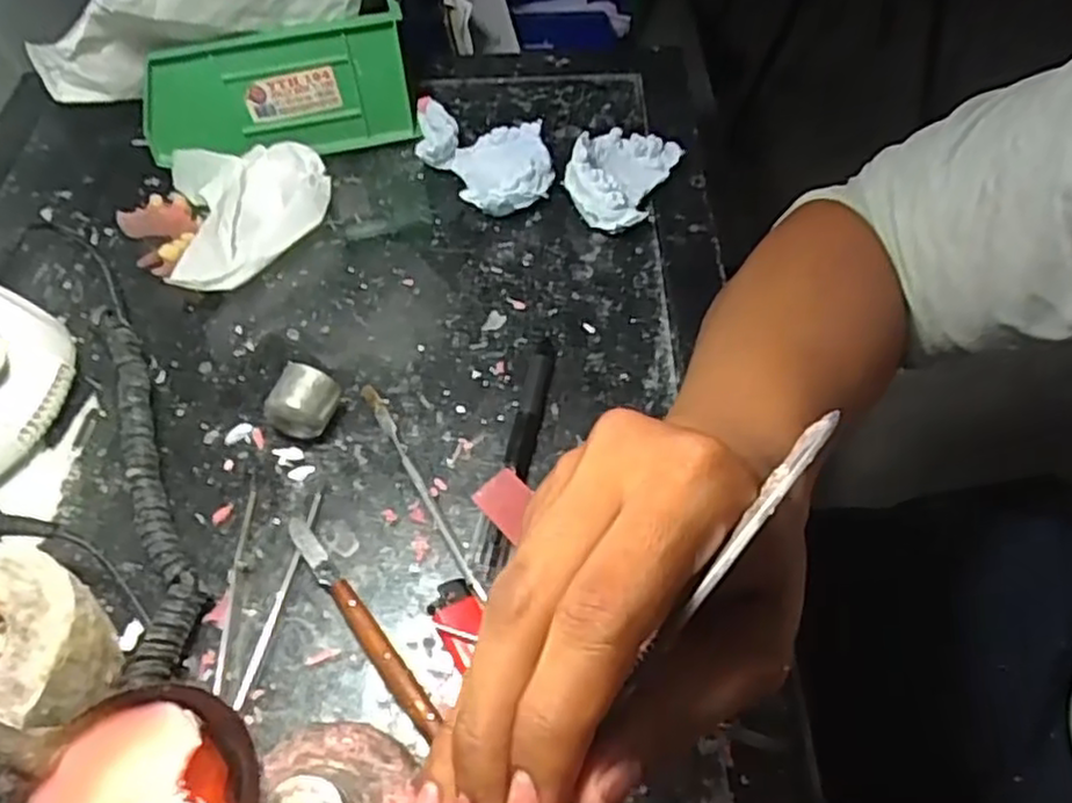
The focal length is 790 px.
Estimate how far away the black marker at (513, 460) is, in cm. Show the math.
Edges: (549, 337), (485, 577)
Actual size across the line of sight ≈ 12.1 cm
Size in pixels = √((549 - 485)² + (577 - 337)²) = 248 px
Distance from the camera = focal length × actual size / size in pixels = 790 × 12.1 / 248 = 38.5 cm
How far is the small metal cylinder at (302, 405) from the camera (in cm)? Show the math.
Edges: (322, 370), (283, 435)
Actual size across the line of sight ≈ 3.8 cm
Size in pixels = √((322 - 283)² + (435 - 370)²) = 76 px
Distance from the camera = focal length × actual size / size in pixels = 790 × 3.8 / 76 = 39.5 cm
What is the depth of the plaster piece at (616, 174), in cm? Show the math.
Edges: (649, 133), (612, 234)
Actual size across the line of sight ≈ 6.5 cm
Size in pixels = √((649 - 612)² + (234 - 133)²) = 108 px
Distance from the camera = focal length × actual size / size in pixels = 790 × 6.5 / 108 = 47.5 cm
